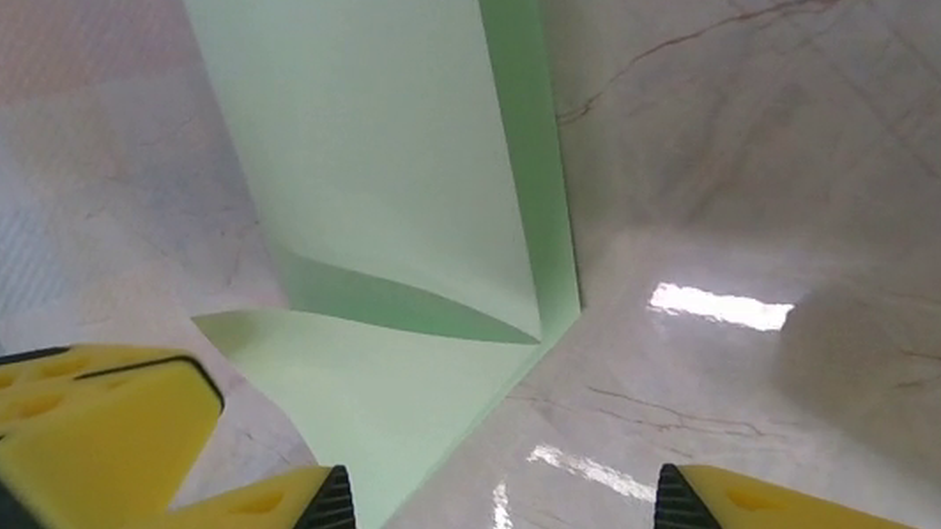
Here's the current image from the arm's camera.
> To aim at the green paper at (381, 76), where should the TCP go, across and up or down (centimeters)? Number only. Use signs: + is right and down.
-2.1, -4.4
